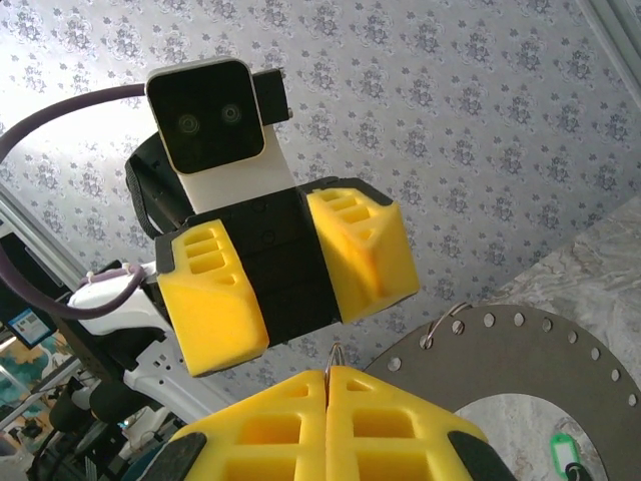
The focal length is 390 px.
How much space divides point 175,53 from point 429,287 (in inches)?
24.80

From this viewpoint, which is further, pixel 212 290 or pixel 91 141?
pixel 91 141

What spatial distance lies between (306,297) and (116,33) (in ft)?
2.345

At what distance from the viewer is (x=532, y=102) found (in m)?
0.674

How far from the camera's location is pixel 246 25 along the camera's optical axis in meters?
0.662

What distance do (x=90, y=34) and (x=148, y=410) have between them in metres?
1.183

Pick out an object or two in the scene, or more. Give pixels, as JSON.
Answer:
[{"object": "keyring", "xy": [564, 455]}]

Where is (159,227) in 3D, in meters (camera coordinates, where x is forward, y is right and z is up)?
(0.281, -0.117, 0.009)

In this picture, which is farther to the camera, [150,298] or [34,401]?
[34,401]

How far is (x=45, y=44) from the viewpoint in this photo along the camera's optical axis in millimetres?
683

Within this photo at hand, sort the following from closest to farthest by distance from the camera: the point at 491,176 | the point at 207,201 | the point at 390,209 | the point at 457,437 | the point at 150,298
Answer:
the point at 457,437 → the point at 390,209 → the point at 207,201 → the point at 150,298 → the point at 491,176

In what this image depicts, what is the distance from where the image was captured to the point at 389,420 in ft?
0.236

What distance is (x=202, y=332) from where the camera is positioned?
0.111 metres

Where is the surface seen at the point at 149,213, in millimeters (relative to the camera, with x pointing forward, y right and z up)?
(273, -121, 19)

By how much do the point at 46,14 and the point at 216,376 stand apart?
74.4 cm

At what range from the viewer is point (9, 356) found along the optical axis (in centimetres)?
338.4

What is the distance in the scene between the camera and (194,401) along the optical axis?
482 millimetres

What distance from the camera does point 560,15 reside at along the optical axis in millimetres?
639
